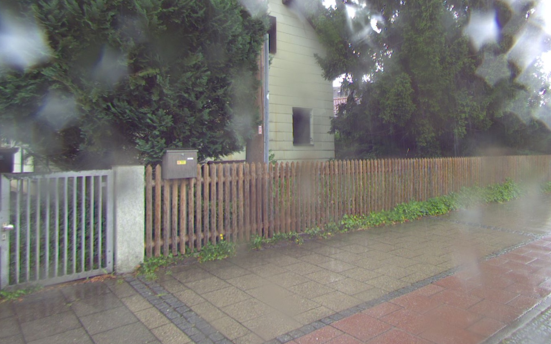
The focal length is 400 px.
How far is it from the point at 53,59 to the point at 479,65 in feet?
30.5

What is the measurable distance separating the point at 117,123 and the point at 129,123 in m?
0.23

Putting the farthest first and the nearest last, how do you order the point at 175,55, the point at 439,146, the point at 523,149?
1. the point at 523,149
2. the point at 439,146
3. the point at 175,55

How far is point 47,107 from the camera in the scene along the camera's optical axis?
438cm

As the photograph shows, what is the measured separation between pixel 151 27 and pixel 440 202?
617cm

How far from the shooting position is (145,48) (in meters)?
4.30

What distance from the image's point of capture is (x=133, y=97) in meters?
4.57

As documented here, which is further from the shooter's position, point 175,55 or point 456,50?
point 456,50

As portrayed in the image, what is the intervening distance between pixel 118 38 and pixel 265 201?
3442mm

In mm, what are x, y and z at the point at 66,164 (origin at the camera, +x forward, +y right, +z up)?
(4928, -2444, 94)

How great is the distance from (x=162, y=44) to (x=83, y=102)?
3.26 feet

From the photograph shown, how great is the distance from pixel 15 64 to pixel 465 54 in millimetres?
9682

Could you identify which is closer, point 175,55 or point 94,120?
point 94,120

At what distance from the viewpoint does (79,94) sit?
4.15 m

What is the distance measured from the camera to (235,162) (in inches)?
204

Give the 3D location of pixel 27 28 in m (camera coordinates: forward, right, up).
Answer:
(4.00, -2.40, 1.35)

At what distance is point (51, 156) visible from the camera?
212 inches

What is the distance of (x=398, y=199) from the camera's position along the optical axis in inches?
292

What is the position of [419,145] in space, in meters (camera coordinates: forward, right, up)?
(10.89, 3.98, 0.69)

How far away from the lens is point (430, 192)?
8020mm

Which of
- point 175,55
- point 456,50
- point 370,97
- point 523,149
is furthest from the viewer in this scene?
point 523,149

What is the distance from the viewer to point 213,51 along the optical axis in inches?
187

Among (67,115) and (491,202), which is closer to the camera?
(67,115)
